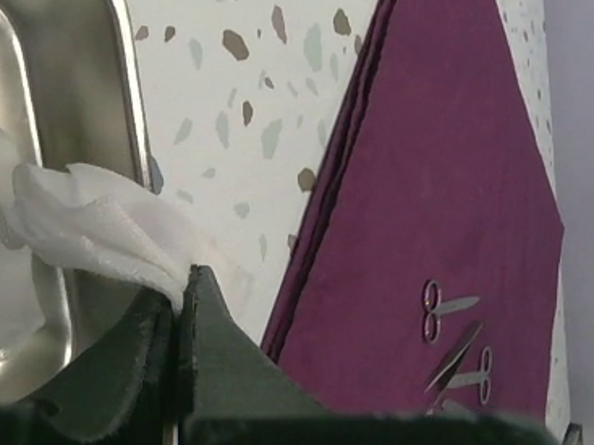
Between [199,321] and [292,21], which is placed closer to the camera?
[199,321]

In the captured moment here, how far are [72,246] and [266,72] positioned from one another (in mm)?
215

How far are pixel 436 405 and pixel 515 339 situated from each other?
0.239 meters

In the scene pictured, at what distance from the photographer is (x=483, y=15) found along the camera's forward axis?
620 mm

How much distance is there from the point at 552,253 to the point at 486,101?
350 mm

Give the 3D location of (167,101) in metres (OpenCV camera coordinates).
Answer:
(-0.055, -0.051, 0.260)

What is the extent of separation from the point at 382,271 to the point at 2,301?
0.290m

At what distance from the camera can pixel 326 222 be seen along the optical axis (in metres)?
0.365

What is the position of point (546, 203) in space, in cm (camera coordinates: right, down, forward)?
(32.3, -2.8, 86.6)

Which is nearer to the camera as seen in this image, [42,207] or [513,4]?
[42,207]

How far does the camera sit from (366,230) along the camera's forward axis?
1.322 feet

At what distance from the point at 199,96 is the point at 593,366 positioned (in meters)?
0.913

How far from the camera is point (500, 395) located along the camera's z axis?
2.233ft

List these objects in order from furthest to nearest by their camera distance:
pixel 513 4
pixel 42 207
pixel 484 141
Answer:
pixel 513 4
pixel 484 141
pixel 42 207

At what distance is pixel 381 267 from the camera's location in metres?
0.426

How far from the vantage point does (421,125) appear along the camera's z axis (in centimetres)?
48.9

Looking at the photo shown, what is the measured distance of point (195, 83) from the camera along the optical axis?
0.901ft

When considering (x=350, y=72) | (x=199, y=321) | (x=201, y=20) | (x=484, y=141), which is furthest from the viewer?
(x=484, y=141)

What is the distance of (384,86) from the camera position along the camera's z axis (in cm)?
42.3

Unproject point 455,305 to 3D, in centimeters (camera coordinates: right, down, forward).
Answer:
(13.3, 6.9, 56.2)

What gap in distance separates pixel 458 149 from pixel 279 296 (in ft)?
0.961

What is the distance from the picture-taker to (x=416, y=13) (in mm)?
472

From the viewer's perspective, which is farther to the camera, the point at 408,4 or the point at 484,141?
the point at 484,141
